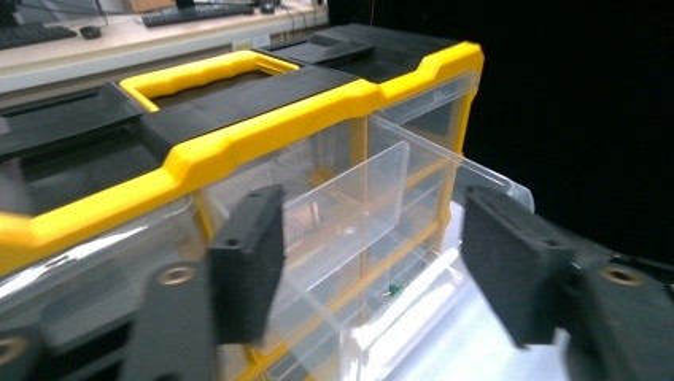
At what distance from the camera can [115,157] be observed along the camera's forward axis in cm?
17.4

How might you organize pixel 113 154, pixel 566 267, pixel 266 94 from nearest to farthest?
1. pixel 566 267
2. pixel 113 154
3. pixel 266 94

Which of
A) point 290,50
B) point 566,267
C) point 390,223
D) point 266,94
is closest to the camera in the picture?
point 566,267

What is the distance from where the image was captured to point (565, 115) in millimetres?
802

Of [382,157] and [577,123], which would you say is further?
[577,123]

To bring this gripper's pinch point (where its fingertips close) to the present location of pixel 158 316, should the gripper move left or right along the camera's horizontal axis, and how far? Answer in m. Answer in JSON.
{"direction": "left", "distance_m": 0.039}

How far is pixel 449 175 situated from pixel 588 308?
0.481 feet

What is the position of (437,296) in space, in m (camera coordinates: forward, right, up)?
(0.136, 0.040, -0.042)

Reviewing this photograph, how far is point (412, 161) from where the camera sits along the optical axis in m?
0.219

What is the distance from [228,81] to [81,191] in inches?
6.11

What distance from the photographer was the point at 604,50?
0.689 metres

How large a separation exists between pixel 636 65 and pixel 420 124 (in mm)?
642

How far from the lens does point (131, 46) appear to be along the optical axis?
1.134 meters

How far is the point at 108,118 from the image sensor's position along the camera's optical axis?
0.637 feet

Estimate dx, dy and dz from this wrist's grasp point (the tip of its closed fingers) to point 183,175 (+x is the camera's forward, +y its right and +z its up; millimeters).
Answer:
(41, -79, 14)

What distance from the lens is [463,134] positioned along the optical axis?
33.6 cm

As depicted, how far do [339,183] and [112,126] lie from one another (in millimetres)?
130

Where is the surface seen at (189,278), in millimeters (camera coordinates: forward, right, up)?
(65, -28, -17)

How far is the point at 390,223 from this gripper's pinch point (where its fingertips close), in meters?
0.138

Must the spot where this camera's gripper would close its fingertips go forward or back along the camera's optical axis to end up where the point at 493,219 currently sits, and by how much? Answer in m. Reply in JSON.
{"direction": "back", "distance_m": 0.029}

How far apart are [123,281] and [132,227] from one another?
3.6 cm

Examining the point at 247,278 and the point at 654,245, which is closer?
the point at 247,278

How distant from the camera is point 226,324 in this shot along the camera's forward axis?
0.073 m

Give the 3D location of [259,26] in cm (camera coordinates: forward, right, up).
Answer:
(131.0, -29.5, 62.9)

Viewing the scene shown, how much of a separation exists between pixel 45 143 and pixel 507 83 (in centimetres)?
95.6

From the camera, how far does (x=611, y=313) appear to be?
0.056 metres

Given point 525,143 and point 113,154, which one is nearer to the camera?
point 113,154
